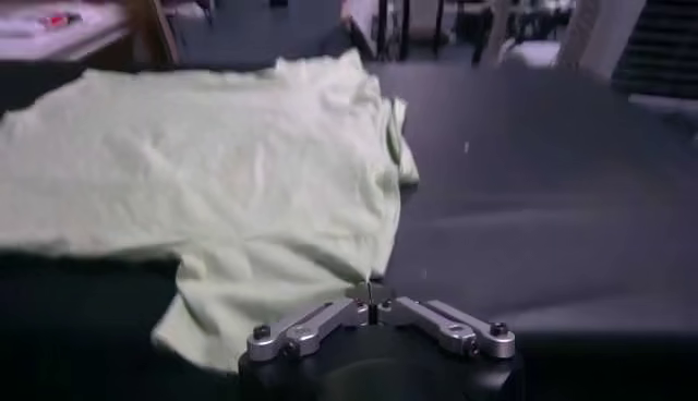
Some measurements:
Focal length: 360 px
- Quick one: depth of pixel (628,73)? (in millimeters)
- Maybe 988 millimeters.
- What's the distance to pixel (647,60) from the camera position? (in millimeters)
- Roughly 962 millimeters.
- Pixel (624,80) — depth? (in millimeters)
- Close to 1001 millimeters.
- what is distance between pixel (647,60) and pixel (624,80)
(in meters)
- ~0.063 meters
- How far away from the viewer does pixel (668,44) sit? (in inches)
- Estimated at 36.8 inches.
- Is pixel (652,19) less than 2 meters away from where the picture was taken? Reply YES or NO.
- YES
